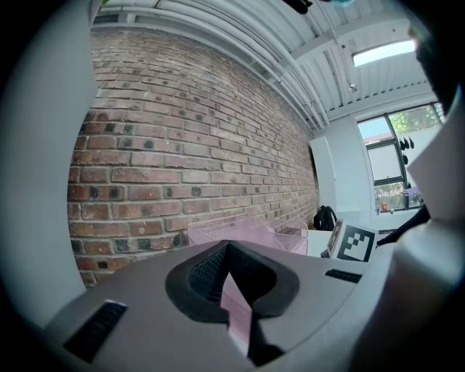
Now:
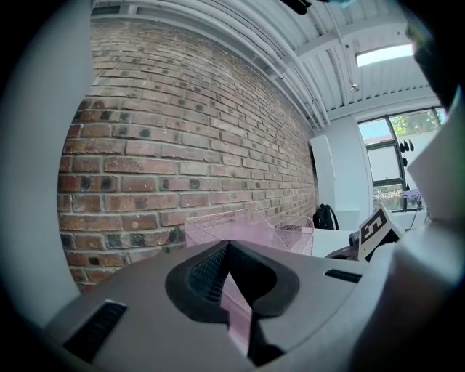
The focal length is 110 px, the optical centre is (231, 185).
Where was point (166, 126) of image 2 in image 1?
[168, 137]
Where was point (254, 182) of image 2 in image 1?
[254, 187]
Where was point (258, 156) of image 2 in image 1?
[257, 162]
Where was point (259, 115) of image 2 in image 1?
[258, 121]
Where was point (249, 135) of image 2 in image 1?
[248, 141]
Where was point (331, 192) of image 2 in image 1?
[332, 193]
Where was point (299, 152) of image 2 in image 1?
[299, 154]
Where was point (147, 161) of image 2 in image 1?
[151, 171]
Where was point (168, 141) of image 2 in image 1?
[170, 151]
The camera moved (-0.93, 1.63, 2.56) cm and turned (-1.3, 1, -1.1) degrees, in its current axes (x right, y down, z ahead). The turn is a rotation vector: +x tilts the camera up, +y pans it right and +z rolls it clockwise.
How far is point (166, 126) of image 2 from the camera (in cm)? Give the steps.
Same point in image 1: (168, 137)
Lens distortion: too large to triangulate
Estimated depth ≈ 34.1 cm
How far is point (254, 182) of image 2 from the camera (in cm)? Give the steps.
Same point in image 1: (254, 187)
Lens distortion: small
With the camera's turn undone = (254, 187) rotated by (1.3, -1, 1.1) degrees = (252, 185)
Parallax in y = 185 - 182 = 3 px, too small to triangulate
Estimated depth ≈ 60.0 cm
